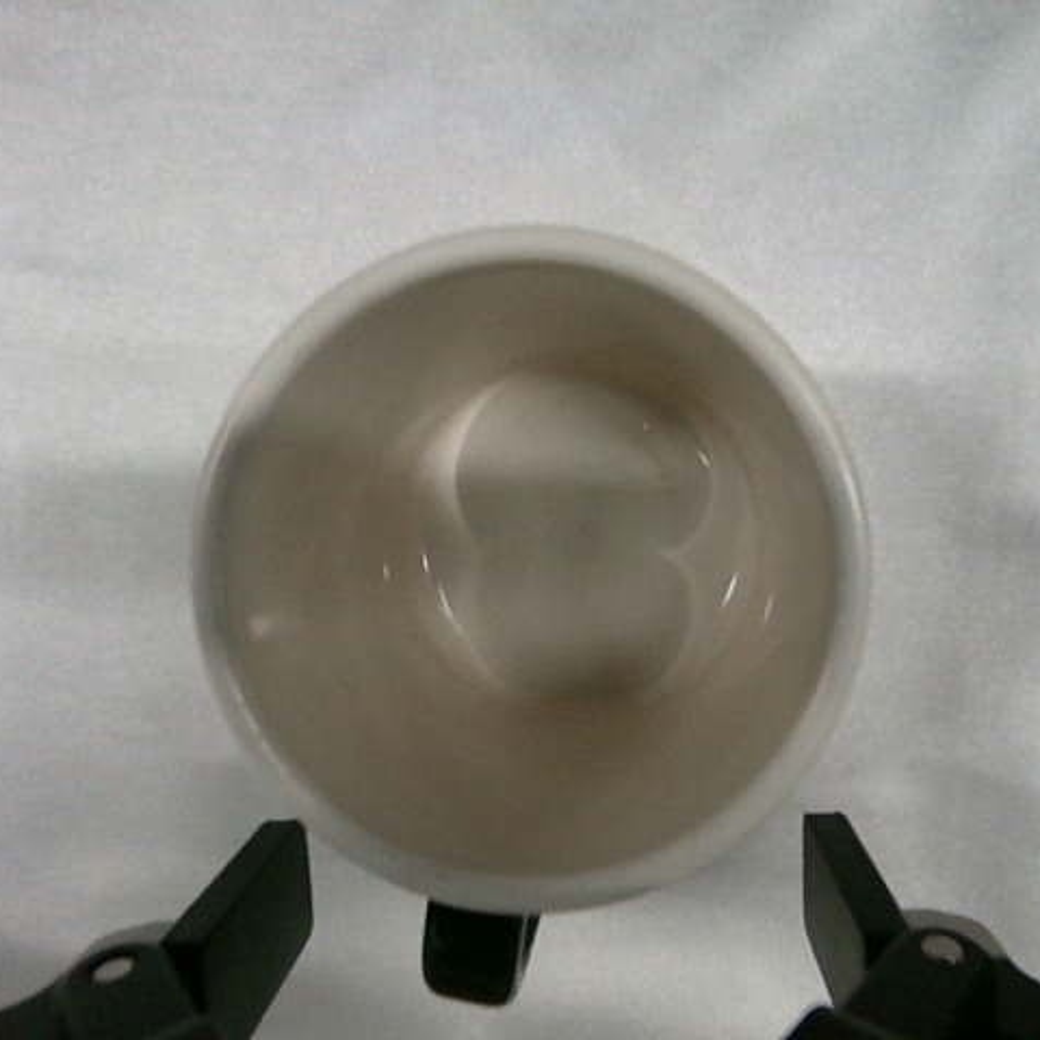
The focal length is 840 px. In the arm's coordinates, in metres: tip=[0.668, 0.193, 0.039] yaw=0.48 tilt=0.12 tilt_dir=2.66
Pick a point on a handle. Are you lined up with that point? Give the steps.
Handle: pixel (475, 952)
Spot straight below the gripper: (575, 779)
Offset right in the image ≈ -0.012 m
Offset up in the image ≈ -0.014 m
Image right, in the arm's axes = (cos(yaw), sin(yaw)) = (cos(0.48), sin(0.48)) = (0.887, 0.462)
Image up, in the arm's axes = (-sin(yaw), cos(yaw)) = (-0.462, 0.887)
Move = offset right × image right + offset up × image up = -0.012 × (0.887, 0.462) + (-0.014) × (-0.462, 0.887) = (-0.004, -0.018) m
Goal = tip + move = (0.668, 0.193) + (-0.004, -0.018) = (0.664, 0.175) m
Length of the move = √((-0.004)² + (-0.018)²) = 0.018 m
Lined up (within 0.02 m)? 0.018 < 0.02, so yes
